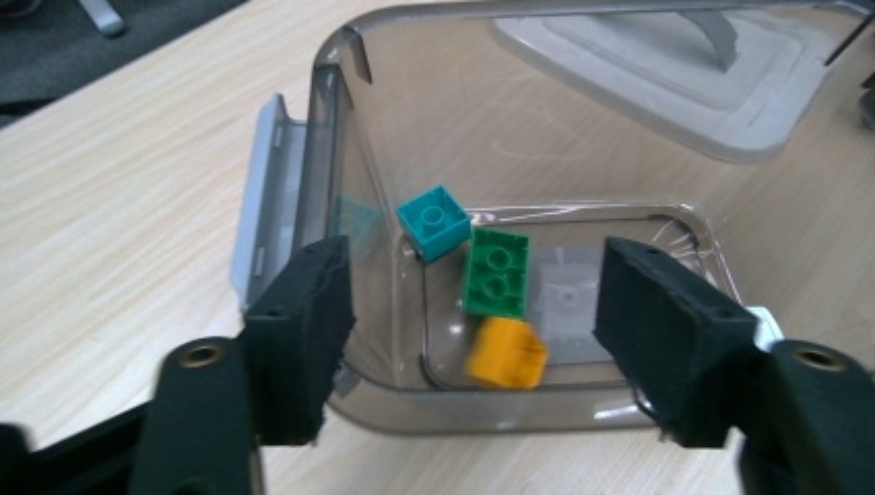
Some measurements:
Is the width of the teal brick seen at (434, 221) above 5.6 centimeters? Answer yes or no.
no
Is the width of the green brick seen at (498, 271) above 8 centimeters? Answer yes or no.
no
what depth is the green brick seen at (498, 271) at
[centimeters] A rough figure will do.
approximately 24 centimeters
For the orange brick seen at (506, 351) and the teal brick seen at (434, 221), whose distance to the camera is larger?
the teal brick
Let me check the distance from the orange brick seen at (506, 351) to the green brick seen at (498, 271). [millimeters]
approximately 43 millimeters
